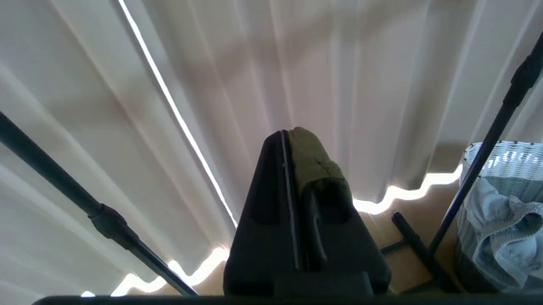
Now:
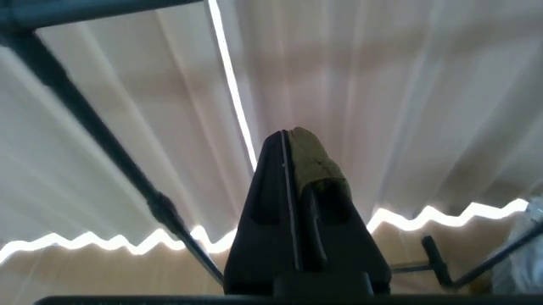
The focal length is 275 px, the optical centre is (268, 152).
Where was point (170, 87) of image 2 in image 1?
[106, 111]
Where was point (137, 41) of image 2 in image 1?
[59, 67]
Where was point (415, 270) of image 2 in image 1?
[393, 249]
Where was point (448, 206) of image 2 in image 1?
[407, 181]
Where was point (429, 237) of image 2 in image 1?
[398, 213]
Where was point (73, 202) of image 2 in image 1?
[19, 268]
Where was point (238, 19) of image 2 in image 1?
[159, 29]
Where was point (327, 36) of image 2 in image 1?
[248, 32]
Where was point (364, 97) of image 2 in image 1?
[299, 86]
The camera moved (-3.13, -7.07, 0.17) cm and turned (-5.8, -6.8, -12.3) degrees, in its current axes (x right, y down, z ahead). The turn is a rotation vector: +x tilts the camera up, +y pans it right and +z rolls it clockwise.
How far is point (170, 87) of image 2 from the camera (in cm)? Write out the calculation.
Match in image 1: (106, 111)
Lens distortion: small
Without the rotation = (106, 111) rotated by (5.8, 6.8, 12.3) degrees = (158, 56)
Shift in y = 56 - 87 = -31 px
Pixels from centre = 56 - 152 = -96 px
Depth = (focal length * move down - pixels from centre * move ahead) / shift = (275 * (-7.07) - (-96) * 0.17) / (-31) = (-1944.25 - (-16.32)) / (-31) = -1927.93 / (-31) = 62.2 cm
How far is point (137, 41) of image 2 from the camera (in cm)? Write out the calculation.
Match in image 1: (59, 67)
Lens distortion: small
Without the rotation = (59, 67) rotated by (5.8, 6.8, 12.3) degrees = (123, 5)
Shift in y = 5 - 41 = -36 px
Pixels from centre = 5 - 152 = -147 px
Depth = (focal length * move down - pixels from centre * move ahead) / shift = (275 * (-7.07) - (-147) * 0.17) / (-36) = (-1944.25 - (-24.99)) / (-36) = -1919.26 / (-36) = 53.3 cm
